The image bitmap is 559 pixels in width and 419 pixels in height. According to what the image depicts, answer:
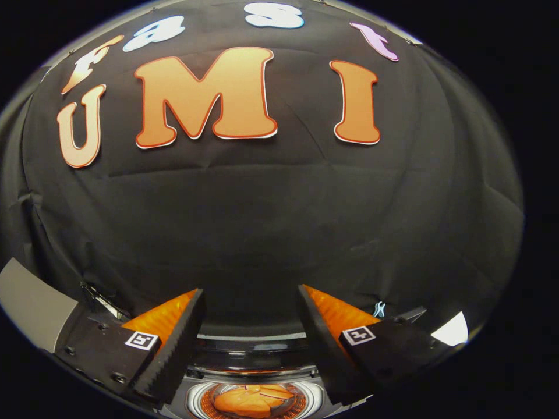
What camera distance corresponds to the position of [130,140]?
0.370 meters

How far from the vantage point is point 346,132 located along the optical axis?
455 mm

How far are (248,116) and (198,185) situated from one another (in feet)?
0.809

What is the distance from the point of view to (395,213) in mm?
600

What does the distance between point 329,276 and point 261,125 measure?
2.081 ft

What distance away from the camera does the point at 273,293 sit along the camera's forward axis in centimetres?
66.2

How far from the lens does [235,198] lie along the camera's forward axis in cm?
48.8

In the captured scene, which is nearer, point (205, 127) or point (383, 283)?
point (205, 127)

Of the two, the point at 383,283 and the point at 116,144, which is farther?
the point at 383,283

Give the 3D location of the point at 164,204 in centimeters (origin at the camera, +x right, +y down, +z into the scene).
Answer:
(-32.7, -1.8, 46.6)

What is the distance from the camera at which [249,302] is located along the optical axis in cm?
67.5

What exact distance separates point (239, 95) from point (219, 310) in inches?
35.90

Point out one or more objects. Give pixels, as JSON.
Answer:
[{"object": "grey panel", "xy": [34, 302]}, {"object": "washer", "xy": [253, 372]}]

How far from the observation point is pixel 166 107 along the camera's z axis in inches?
13.97

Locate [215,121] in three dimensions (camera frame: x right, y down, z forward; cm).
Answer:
(-14.8, -25.3, 39.7)

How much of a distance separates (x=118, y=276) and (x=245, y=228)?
69.2 centimetres

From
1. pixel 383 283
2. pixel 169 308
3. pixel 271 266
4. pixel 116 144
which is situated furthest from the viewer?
pixel 383 283

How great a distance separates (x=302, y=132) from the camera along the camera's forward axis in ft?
1.448
